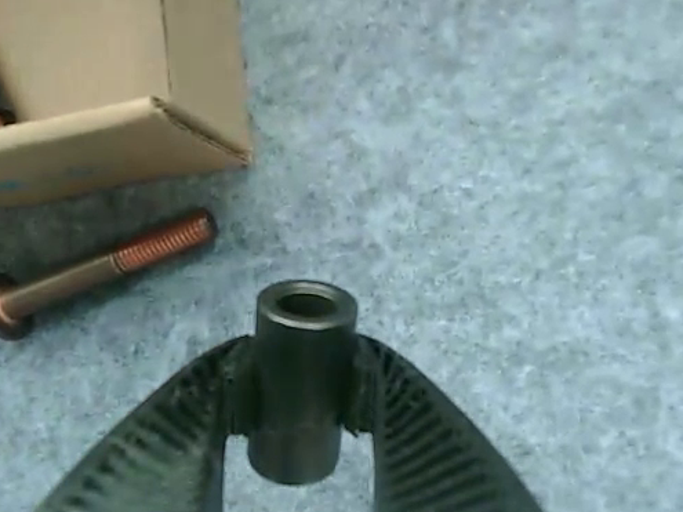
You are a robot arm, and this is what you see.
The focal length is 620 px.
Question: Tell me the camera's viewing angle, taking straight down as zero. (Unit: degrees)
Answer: 13°

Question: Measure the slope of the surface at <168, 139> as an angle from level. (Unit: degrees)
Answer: 90°

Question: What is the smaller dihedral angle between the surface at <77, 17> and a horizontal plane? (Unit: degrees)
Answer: 1°

